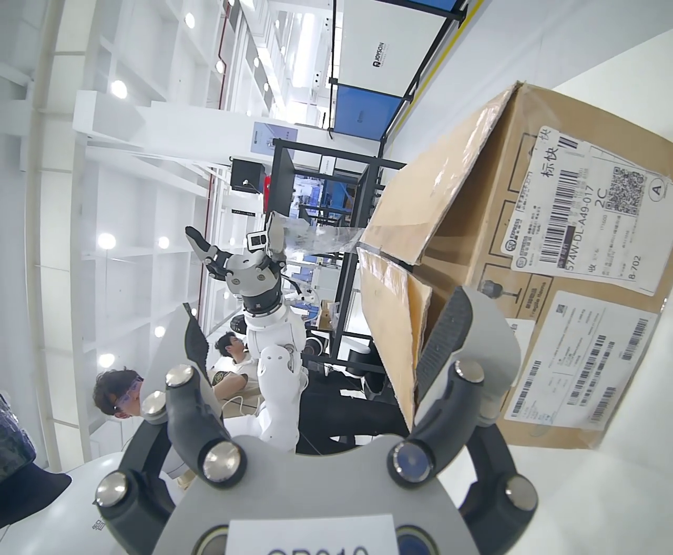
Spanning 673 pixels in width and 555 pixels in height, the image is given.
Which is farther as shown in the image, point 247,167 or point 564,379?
point 247,167

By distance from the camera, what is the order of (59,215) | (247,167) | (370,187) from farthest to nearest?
(247,167) → (59,215) → (370,187)

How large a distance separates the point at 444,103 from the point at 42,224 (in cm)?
463.1

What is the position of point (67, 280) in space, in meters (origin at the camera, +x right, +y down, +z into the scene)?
(-3.218, 0.002, 3.048)

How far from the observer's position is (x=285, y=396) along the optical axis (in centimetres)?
46.9

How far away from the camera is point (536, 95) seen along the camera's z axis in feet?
0.431

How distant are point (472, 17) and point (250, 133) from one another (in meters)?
3.152

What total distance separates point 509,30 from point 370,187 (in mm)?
1528

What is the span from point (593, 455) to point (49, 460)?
5.591 metres

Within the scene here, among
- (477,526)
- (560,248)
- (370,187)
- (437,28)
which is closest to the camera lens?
(477,526)

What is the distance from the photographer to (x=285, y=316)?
42.1 cm

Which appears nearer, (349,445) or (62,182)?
(349,445)

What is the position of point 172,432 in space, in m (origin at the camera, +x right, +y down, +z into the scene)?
(-0.041, 0.040, 0.067)

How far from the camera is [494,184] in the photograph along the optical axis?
14.5cm

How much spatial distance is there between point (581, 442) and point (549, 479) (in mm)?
92

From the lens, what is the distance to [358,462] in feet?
0.200

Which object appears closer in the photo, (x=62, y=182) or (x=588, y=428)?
(x=588, y=428)

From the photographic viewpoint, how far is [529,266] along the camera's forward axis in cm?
15.5

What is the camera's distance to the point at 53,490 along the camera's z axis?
0.367 meters

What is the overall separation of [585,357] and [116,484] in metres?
0.261

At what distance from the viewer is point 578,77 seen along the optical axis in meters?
0.257

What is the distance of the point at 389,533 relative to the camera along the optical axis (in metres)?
0.053

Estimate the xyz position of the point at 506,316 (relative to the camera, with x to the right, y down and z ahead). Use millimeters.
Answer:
(118, 24, 163)
